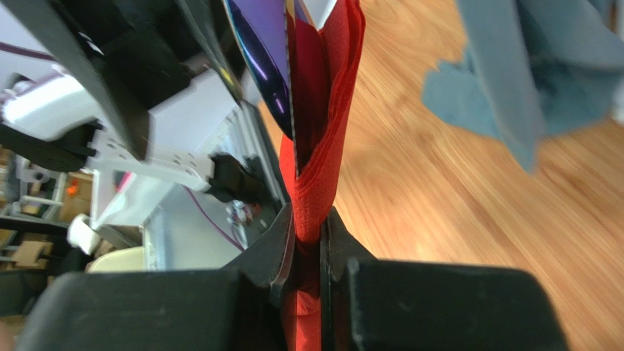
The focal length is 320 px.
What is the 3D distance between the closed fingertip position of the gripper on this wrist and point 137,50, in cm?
16.2

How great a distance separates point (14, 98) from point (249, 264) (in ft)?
1.60

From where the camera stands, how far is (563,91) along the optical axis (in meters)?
0.37

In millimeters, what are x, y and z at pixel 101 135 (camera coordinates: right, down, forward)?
(-327, -62, 494)

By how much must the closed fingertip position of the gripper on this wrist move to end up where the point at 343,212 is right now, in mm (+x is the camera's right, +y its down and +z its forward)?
(64, 51, 414)

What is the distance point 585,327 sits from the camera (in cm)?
31.9

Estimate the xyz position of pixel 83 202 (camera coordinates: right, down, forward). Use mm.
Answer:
(-2442, 301, 3386)

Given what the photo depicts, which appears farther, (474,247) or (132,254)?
(132,254)

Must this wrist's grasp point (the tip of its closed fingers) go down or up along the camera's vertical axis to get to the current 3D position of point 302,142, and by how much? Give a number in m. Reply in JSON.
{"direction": "up", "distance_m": 0.028}

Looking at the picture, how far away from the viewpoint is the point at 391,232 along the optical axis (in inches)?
19.32

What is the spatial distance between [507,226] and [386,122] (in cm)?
25.4

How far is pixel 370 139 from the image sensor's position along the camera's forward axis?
1.871 feet

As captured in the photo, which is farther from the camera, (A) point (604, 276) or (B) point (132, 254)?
(B) point (132, 254)

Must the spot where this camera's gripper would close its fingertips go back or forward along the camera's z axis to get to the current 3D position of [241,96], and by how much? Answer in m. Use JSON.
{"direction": "forward", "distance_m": 0.025}

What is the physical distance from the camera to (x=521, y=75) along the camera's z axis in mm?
221

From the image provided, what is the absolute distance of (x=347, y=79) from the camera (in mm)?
105

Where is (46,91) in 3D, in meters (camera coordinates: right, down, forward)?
(-0.314, -0.099, 0.372)

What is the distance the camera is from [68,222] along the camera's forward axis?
339.5cm

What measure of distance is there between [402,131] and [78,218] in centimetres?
362.3

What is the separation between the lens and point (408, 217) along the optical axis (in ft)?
1.57

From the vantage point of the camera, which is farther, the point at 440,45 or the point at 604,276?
the point at 440,45

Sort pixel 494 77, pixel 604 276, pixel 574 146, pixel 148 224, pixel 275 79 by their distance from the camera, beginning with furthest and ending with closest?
pixel 148 224 > pixel 574 146 > pixel 604 276 > pixel 494 77 > pixel 275 79

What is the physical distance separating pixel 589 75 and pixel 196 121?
2.819ft

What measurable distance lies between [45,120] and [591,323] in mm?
666

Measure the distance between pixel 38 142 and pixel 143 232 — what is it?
75.1 centimetres

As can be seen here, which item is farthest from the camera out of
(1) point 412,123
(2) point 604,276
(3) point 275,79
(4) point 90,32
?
(1) point 412,123

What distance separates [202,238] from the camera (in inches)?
32.96
